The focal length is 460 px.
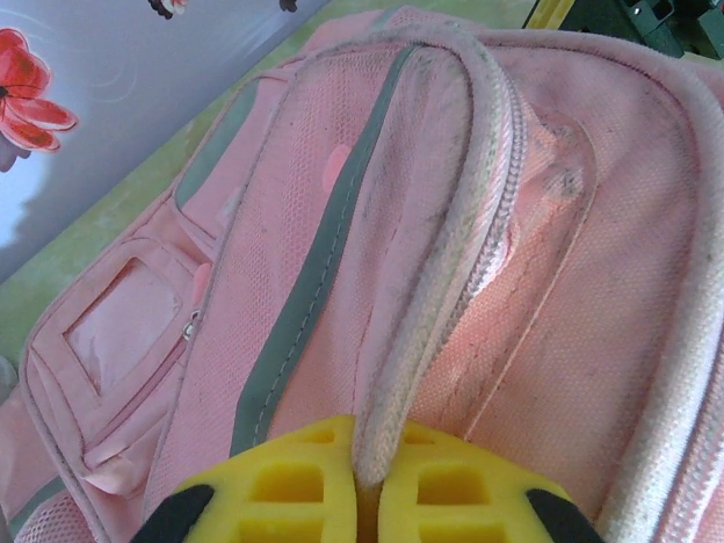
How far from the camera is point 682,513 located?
0.07 m

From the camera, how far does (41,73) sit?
0.35m

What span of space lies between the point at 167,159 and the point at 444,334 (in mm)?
422

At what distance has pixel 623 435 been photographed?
7.8cm

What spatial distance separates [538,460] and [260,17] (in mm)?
511

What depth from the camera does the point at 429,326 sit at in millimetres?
68

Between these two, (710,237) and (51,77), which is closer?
(710,237)

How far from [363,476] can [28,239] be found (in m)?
0.45

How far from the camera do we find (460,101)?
7.9 centimetres

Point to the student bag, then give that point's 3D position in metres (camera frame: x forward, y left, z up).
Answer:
[571,316], at (0.090, -0.041, -0.009)

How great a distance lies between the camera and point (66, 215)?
1.369 ft

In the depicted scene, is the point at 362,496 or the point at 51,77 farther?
the point at 51,77

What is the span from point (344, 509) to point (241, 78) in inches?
20.15

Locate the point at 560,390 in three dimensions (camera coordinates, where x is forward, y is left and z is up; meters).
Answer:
(0.086, -0.038, -0.023)

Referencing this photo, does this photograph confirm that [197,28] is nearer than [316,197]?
No

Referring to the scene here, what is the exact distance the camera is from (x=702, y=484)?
0.07 metres

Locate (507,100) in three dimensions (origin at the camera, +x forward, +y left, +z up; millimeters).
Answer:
(75, -24, 28)

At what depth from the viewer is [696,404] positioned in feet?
0.23
